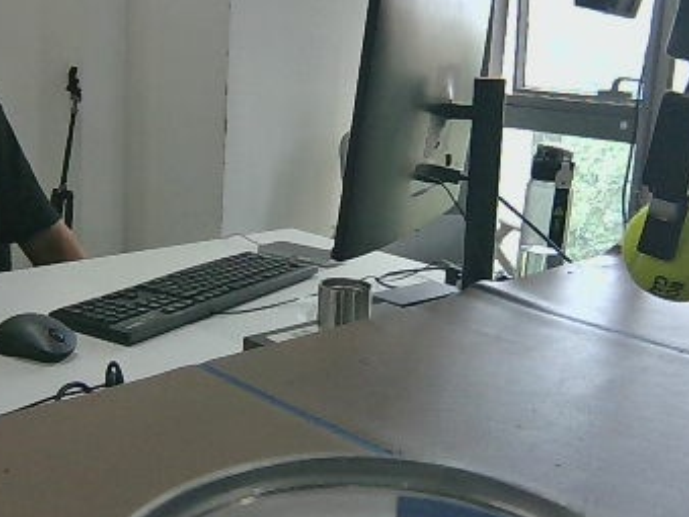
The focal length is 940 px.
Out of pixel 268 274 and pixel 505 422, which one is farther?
pixel 268 274

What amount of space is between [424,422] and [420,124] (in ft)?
1.753

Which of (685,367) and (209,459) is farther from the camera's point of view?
(685,367)

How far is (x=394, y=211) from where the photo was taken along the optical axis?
3.754 feet

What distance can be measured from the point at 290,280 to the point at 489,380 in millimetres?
643

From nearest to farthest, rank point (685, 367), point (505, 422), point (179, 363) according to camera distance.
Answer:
point (505, 422) → point (685, 367) → point (179, 363)

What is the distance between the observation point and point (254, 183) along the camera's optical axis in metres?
2.490

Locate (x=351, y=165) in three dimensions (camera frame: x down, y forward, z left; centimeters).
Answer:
(-10.0, 101.1, -0.7)

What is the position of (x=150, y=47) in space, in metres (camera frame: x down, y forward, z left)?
(-0.563, 2.478, 0.516)

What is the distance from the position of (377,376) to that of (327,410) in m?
0.093

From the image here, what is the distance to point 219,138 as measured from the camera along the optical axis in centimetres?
239.0

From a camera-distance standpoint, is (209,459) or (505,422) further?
(505,422)

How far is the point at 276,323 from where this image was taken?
1.247 m

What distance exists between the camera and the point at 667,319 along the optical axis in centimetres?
103.3

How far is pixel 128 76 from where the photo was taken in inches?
100.36

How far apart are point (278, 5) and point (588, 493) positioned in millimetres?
2004

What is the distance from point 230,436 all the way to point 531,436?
0.222m

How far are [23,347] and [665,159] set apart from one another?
77.2 cm

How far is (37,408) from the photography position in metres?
0.687

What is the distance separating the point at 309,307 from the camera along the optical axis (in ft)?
4.346

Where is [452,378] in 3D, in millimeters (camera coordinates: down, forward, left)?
(102, 813, -92)

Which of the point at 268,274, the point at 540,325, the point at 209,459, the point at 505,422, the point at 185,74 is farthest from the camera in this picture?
the point at 185,74

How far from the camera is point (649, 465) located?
2.207 feet
